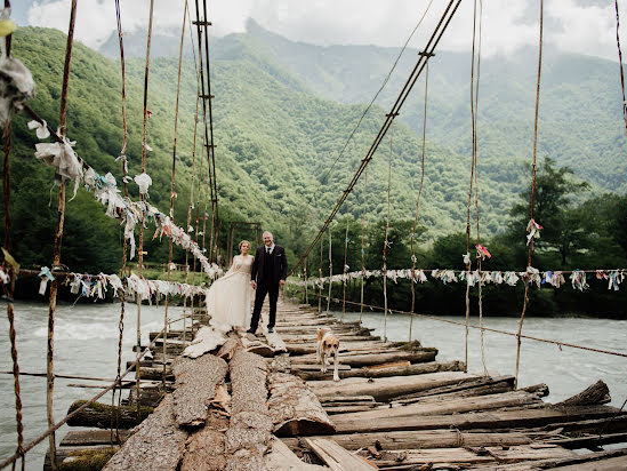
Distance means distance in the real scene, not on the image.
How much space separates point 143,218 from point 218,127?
75.4 m

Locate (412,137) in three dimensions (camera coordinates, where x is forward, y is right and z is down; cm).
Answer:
(6665, 1613, -1588)

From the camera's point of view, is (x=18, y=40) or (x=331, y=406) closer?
(x=331, y=406)

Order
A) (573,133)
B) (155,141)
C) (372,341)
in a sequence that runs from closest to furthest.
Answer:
(372,341) → (155,141) → (573,133)

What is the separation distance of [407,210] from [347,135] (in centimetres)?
2828

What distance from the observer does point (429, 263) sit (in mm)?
30097

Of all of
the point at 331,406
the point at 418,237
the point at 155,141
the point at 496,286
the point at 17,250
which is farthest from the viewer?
the point at 155,141

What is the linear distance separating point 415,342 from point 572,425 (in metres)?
2.61

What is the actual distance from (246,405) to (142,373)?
196 centimetres

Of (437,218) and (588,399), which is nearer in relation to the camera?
(588,399)

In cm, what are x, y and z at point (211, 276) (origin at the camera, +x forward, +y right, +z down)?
(911, -227, 90)

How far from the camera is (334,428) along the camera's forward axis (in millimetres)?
2339

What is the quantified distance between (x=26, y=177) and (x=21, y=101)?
3632 cm

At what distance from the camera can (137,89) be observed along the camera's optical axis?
225 feet

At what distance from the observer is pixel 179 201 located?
1921 inches

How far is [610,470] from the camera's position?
6.17 feet

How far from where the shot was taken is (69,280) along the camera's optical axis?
1.94 meters

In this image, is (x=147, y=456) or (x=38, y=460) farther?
(x=38, y=460)

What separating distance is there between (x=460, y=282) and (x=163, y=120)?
5458 centimetres

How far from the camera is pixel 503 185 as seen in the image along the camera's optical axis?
57497 millimetres

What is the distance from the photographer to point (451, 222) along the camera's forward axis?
4515 centimetres

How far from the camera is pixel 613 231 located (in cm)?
3137

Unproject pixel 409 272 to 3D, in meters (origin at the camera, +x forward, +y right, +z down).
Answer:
(9.18, 2.14, 0.83)
